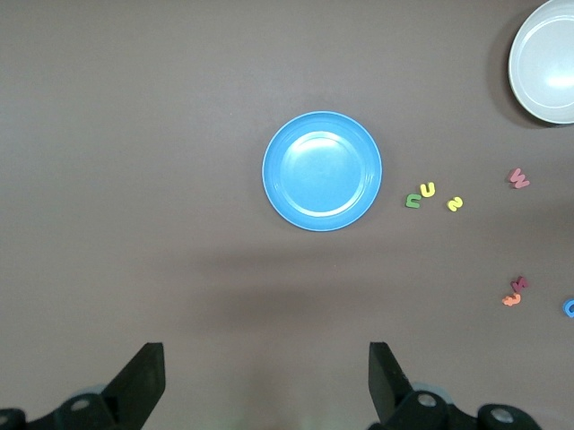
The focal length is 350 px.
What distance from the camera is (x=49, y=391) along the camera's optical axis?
655mm

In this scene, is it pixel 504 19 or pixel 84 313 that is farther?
pixel 84 313

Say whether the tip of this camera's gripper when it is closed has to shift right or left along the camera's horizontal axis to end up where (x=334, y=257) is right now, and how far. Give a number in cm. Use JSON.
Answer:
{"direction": "right", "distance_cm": 9.1}

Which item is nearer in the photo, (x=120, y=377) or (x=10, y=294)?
(x=120, y=377)

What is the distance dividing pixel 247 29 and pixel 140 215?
36.0cm

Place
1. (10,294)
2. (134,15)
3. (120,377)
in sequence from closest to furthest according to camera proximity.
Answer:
(120,377) → (134,15) → (10,294)

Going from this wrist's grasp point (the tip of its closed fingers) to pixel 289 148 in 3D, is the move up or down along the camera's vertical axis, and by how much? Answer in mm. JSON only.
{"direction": "up", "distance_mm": 181}

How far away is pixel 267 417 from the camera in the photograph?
2.193 feet

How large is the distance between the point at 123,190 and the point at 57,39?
260mm

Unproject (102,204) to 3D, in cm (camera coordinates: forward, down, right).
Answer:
(60.1, -2.5, -32.5)

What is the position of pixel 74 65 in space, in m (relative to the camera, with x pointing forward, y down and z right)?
(0.565, -0.251, -0.352)

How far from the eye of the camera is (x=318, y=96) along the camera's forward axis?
57.5 centimetres

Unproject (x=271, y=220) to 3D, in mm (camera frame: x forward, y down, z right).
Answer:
(608, 3, -32)

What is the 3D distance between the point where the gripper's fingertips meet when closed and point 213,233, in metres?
0.464

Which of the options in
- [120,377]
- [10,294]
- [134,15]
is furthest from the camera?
[10,294]

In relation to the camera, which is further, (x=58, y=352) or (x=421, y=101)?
(x=58, y=352)

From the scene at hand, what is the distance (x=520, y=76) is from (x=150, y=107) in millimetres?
616

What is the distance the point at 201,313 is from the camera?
63.3 cm

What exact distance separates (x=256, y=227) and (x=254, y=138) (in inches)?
5.98

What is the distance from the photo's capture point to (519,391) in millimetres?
664

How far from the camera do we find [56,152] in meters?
0.586

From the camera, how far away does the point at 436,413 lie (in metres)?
0.098

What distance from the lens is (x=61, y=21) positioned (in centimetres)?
55.4

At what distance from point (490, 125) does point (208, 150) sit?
0.480 metres

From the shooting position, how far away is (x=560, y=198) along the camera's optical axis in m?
0.606

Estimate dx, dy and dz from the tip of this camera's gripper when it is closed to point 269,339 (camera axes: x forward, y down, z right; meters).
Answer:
(0.478, 0.160, -0.027)

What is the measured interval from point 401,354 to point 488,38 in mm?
569
